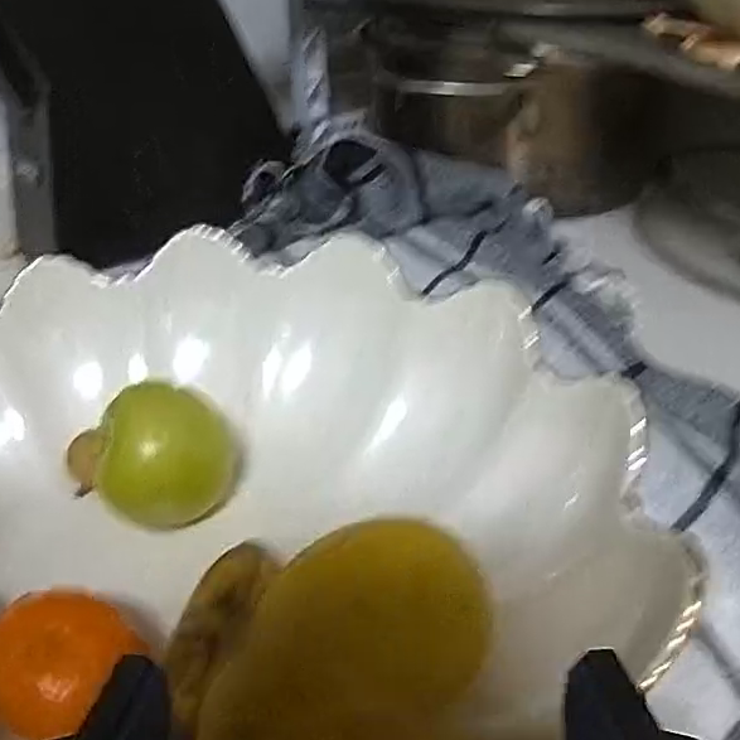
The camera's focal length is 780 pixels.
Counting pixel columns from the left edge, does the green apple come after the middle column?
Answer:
no
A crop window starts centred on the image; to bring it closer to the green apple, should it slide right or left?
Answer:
left
